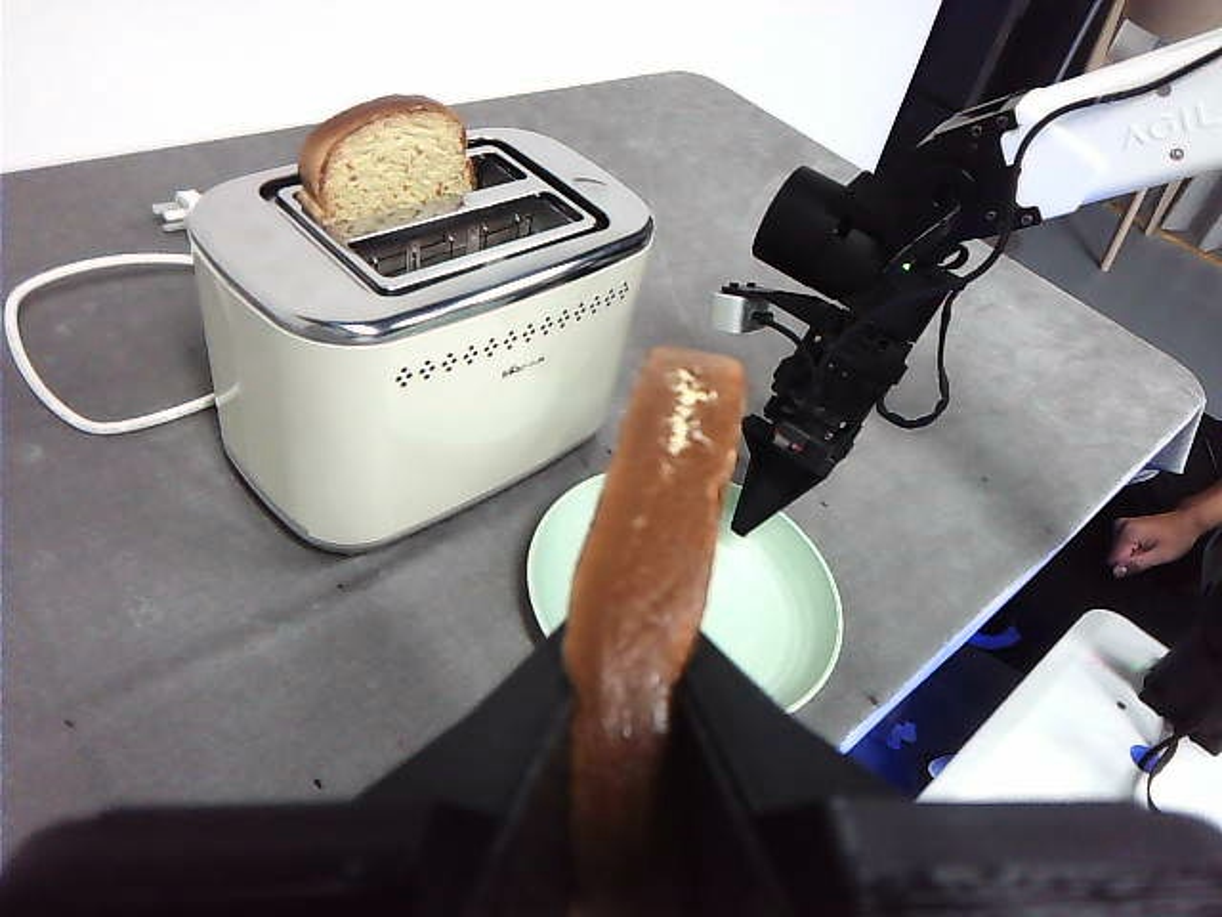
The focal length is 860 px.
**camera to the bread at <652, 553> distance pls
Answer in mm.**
103 mm

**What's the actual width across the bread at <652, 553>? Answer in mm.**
16 mm

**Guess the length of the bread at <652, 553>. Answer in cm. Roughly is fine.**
7 cm

